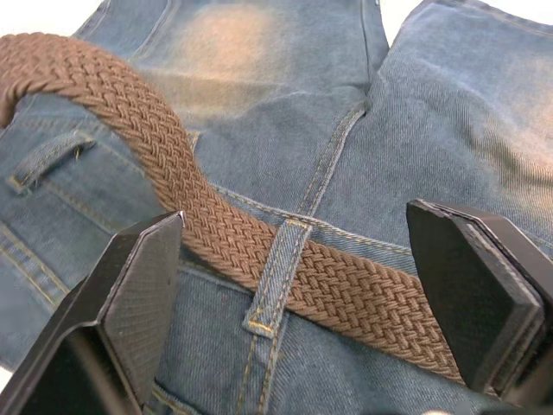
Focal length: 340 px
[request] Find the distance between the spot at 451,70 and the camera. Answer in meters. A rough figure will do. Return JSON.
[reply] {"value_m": 0.25}
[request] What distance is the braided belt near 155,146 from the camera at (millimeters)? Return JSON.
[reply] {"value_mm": 120}
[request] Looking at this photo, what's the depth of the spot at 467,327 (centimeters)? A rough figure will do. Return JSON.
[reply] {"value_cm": 7}
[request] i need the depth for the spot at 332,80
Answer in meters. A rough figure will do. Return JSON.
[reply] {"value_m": 0.24}
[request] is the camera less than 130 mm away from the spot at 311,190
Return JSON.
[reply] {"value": false}
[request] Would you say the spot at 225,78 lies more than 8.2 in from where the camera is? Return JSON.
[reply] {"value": true}
